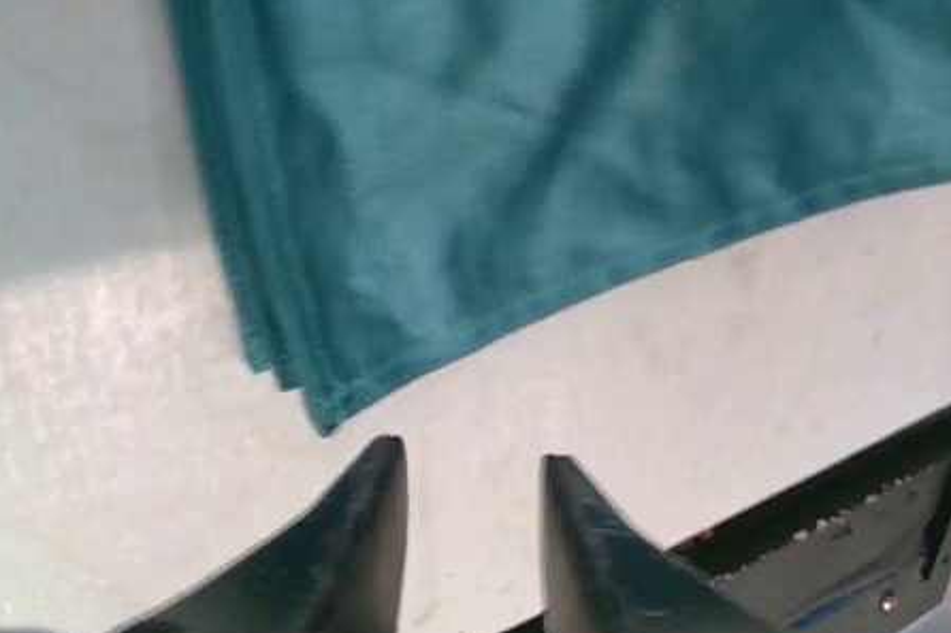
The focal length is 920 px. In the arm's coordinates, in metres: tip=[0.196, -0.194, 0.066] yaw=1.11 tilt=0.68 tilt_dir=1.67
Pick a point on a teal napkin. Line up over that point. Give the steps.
Teal napkin: pixel (559, 60)
Spot straight below the gripper: (322, 338)
Offset right in the picture ≈ 0.063 m
Offset up in the picture ≈ 0.046 m
Picture right, in the arm's axes = (cos(yaw), sin(yaw)) = (cos(1.11), sin(1.11)) = (0.445, 0.896)
Picture up, in the arm's axes = (-sin(yaw), cos(yaw)) = (-0.896, 0.445)
Move = offset right × picture right + offset up × picture up = 0.063 × (0.445, 0.896) + 0.046 × (-0.896, 0.445) = (-0.013, 0.077) m
Target = tip + move = (0.196, -0.194) + (-0.013, 0.077) = (0.183, -0.117) m
Distance to move = √((-0.013)² + 0.077²) = 0.078 m
Lined up already (within 0.02 m)? 0.078 ≥ 0.02, so no
